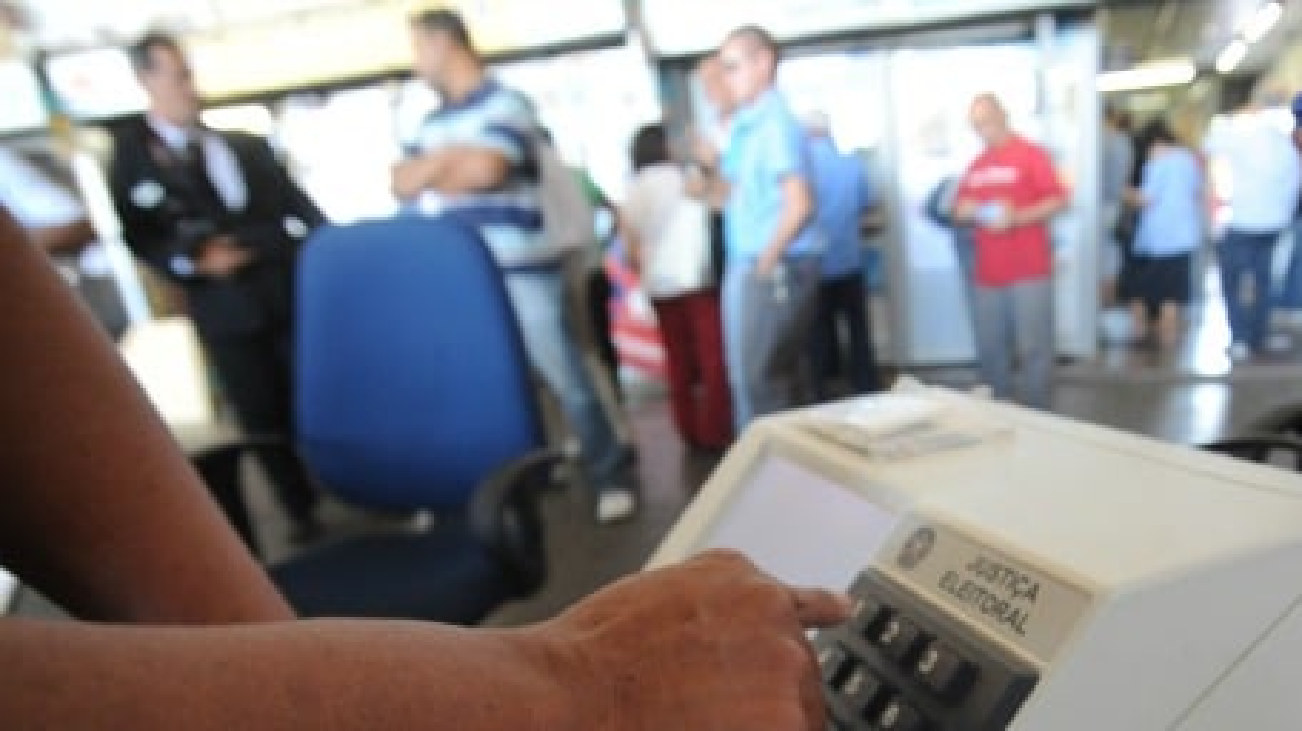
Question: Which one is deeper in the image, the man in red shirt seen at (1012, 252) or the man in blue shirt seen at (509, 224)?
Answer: man in red shirt

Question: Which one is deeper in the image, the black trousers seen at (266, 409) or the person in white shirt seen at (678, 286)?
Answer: person in white shirt

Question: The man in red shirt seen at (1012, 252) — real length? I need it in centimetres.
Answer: 145.0

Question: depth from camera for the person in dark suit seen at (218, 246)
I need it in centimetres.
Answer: 368.7

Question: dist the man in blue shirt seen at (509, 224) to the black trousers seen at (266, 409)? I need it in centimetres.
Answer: 126.8

